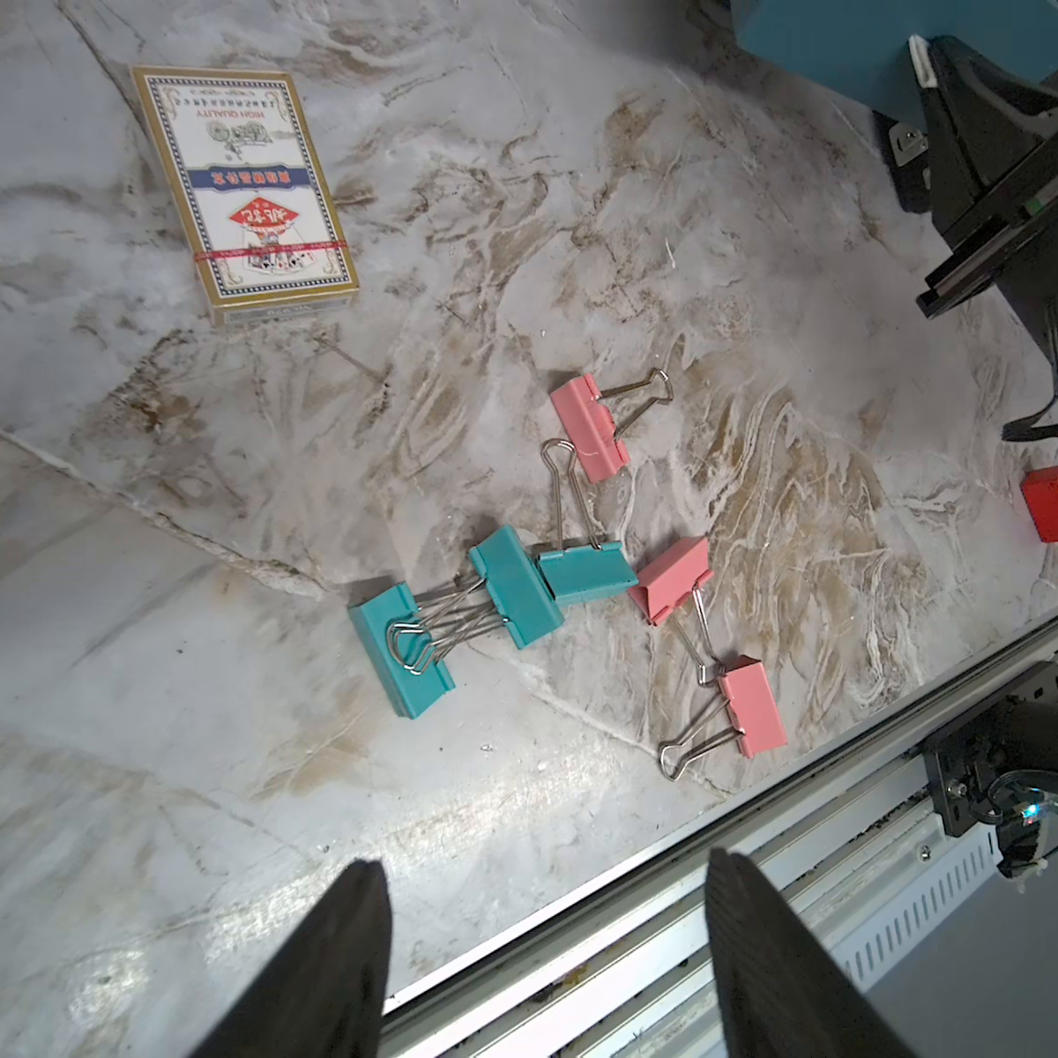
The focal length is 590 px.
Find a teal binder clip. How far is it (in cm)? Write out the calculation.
Location: (517, 589)
Edge pixels: (487, 538), (543, 635)
Apparent size = sqrt((543 - 487)^2 + (635 - 538)^2) = 112 px
Real size: about 5.0 cm
Distance = focal length * real size / apparent size = 590 * 5.0 / 112 = 26.3 cm
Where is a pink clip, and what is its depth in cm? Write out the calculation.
Location: (675, 575)
Edge pixels: (639, 607), (706, 545)
Apparent size = sqrt((706 - 639)^2 + (607 - 545)^2) = 91 px
Real size: about 5.2 cm
Distance = focal length * real size / apparent size = 590 * 5.2 / 91 = 33.7 cm
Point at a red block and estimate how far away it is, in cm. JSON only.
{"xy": [1051, 490], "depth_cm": 52.2}
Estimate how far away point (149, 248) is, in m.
0.234
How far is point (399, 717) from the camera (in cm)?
26.4
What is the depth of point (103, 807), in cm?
21.2
